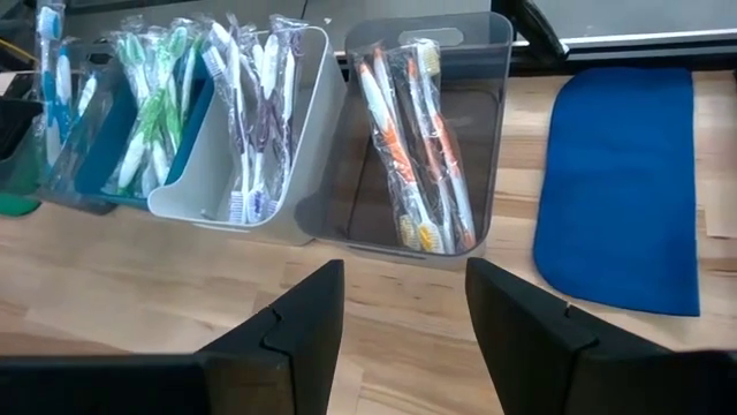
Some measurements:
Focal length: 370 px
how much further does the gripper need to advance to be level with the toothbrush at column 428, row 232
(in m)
0.166 m.
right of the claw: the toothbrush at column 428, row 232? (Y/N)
Y.
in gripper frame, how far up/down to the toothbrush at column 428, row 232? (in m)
0.063 m down.
